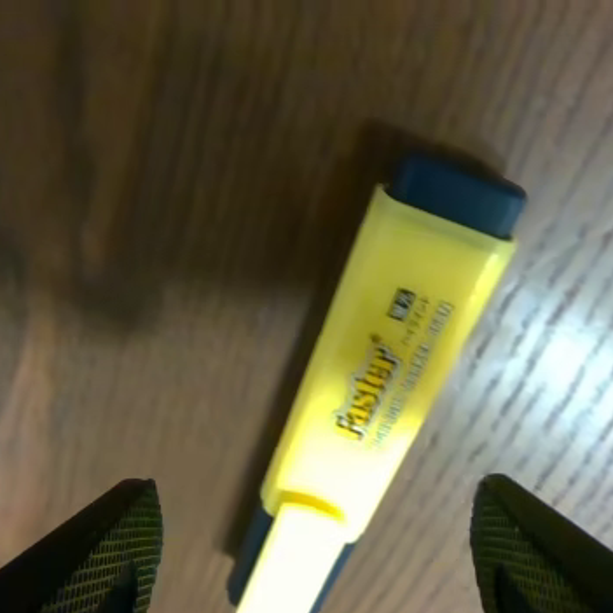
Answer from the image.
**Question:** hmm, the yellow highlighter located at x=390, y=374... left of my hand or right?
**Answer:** Right.

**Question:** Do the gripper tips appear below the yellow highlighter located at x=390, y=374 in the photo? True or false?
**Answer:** True.

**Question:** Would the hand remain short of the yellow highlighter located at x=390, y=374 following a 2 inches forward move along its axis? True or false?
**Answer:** False.

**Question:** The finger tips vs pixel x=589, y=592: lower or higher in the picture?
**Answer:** Higher.

